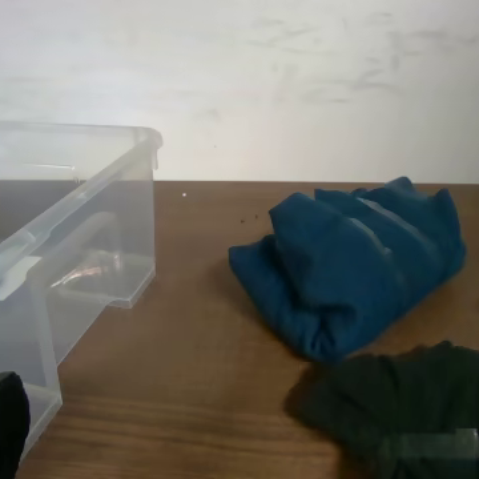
Prompt: Assuming grippers parked at each side edge of the image and the closer one picks things up, will the right gripper pick up the black garment @ (382, 398)?
Response: yes

Prompt: Does dragging the blue garment @ (363, 246) leftward take it away from the middle of the image?
Response: no

